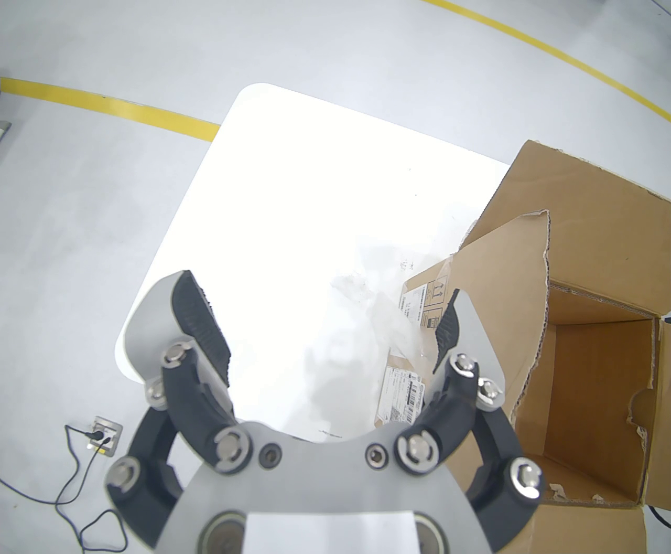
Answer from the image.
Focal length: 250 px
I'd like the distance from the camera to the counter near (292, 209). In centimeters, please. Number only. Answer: 44.3
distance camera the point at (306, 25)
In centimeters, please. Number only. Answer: 131.9
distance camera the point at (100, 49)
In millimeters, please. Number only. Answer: 1183
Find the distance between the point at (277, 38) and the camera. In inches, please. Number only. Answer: 50.6
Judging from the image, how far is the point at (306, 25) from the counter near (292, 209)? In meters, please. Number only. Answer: 1.564
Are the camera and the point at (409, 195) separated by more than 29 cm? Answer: yes
